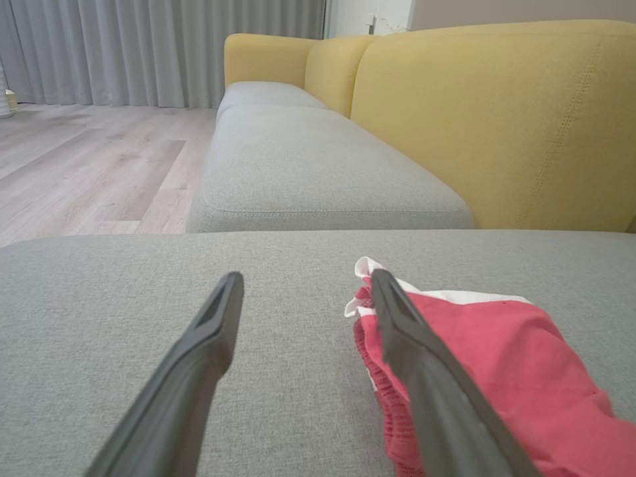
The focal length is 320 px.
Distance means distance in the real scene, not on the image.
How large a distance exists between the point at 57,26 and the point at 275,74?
2152 millimetres

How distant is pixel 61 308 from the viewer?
0.255 m

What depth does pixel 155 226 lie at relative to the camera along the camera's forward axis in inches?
44.98

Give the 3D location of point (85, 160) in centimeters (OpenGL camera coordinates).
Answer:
(-125.5, 42.3, -168.6)

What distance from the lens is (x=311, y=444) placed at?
0.177m

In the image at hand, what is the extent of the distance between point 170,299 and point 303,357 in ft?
0.425

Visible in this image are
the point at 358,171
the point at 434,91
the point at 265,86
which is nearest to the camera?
the point at 358,171

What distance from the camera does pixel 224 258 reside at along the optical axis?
34.1 cm

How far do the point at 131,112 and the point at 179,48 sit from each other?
31.67 inches

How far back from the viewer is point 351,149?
81.9cm

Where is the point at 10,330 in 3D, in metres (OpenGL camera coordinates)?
(-0.238, -0.071, -0.229)

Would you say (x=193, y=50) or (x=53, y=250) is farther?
(x=193, y=50)

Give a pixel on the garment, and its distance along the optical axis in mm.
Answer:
[510,358], 184 mm

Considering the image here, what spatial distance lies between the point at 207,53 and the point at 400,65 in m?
2.806

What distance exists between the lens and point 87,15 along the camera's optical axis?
281.3 cm

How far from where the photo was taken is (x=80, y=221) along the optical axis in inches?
44.00

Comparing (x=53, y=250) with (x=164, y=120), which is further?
(x=164, y=120)

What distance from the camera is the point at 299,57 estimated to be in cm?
251.1
